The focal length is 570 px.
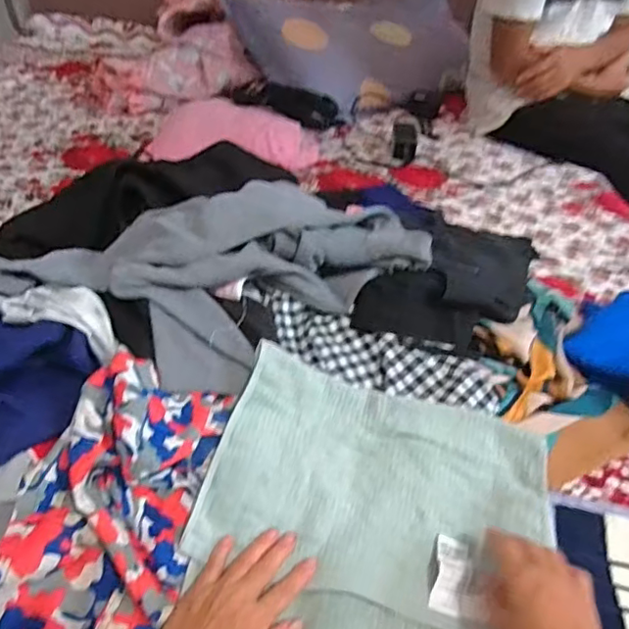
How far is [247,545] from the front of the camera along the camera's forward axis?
48.9 centimetres

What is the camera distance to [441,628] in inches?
18.13

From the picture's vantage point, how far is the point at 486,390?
66.5cm

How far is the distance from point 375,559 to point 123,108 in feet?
4.243

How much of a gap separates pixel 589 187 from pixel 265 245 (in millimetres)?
883

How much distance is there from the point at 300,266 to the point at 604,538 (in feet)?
1.377

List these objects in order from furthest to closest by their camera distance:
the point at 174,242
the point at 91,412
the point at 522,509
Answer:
the point at 174,242 > the point at 522,509 > the point at 91,412

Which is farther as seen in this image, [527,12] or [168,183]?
[527,12]

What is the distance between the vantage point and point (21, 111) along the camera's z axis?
1404 mm

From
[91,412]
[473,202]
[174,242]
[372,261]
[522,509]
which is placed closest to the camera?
[91,412]

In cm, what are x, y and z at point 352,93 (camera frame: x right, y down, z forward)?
(8.7, -54.1, 150.4)

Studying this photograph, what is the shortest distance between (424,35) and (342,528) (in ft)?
4.897

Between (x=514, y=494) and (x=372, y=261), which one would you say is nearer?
(x=514, y=494)

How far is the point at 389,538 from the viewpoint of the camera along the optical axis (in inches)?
20.40

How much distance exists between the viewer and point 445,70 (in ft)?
5.400

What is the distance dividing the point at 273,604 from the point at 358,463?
0.172 meters

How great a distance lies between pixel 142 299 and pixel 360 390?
0.256m

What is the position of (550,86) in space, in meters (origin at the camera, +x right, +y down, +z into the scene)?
(0.511, -0.491, 1.366)

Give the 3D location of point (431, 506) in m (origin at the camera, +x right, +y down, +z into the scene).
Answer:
(0.113, 0.188, 0.550)

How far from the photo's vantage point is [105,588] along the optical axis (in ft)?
1.502

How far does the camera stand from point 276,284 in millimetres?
699

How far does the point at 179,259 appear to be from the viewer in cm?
63.6

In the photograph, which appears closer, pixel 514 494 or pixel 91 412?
pixel 91 412
